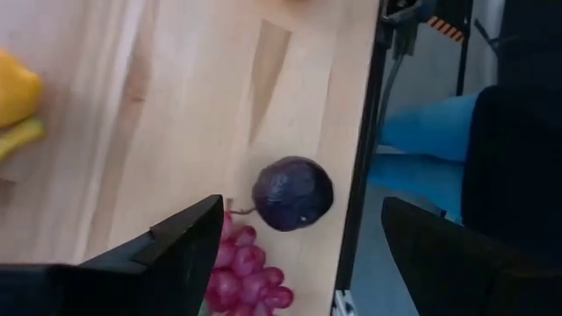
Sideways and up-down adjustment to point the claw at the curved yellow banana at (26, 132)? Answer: 16.1 cm left, 1.5 cm up
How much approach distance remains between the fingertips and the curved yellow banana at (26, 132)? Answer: 6.4 cm
